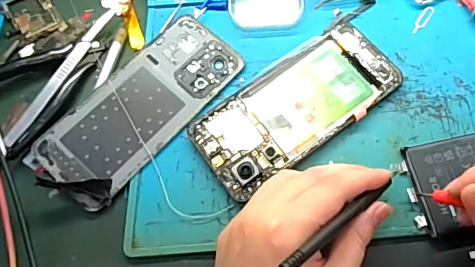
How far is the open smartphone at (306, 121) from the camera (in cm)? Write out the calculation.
Edge pixels: (209, 169), (378, 49)
Real size parallel to the image plane: about 15.8 cm
Apparent size = sqrt((378 - 209)^2 + (169 - 49)^2) = 207 px
Focal length: about 450 px
Distance = focal length * real size / apparent size = 450 * 15.8 / 207 = 34.3 cm
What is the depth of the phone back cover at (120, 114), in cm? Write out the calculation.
Edge pixels: (208, 29), (52, 188)
Real size parallel to the image plane: about 17.1 cm
Apparent size = sqrt((208 - 52)^2 + (188 - 29)^2) = 223 px
Distance = focal length * real size / apparent size = 450 * 17.1 / 223 = 34.5 cm
